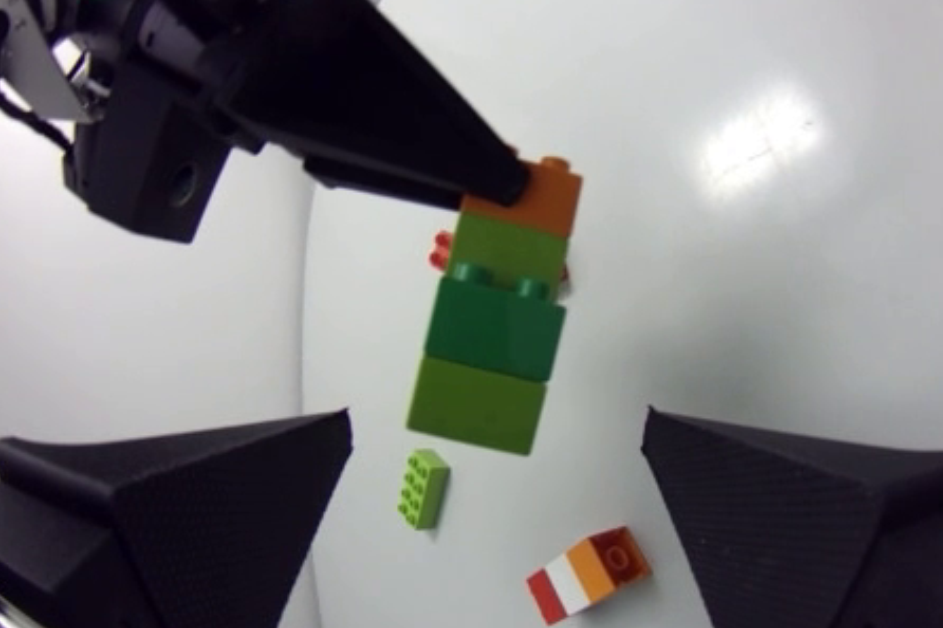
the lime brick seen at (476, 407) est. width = 1.8 centimetres
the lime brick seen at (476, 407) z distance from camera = 11.2 centimetres
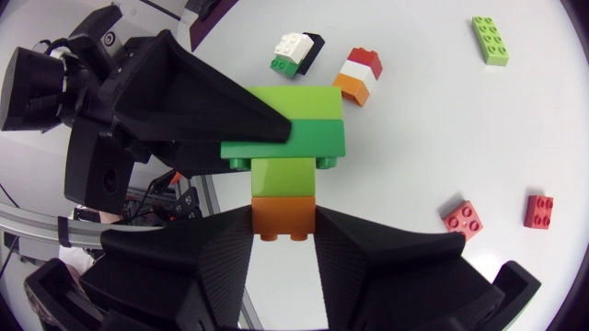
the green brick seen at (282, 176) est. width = 1.8 centimetres
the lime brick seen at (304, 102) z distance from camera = 10.4 centimetres
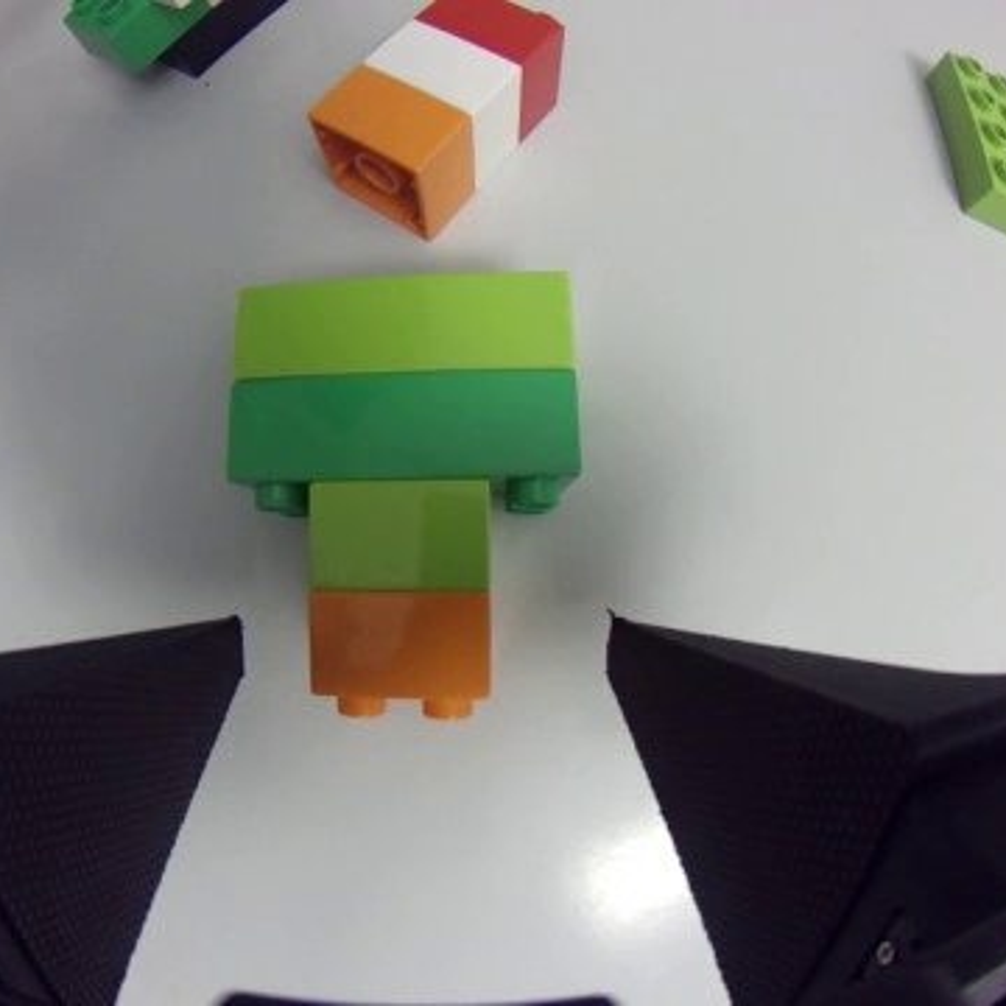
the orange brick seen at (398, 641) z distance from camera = 10.5 centimetres
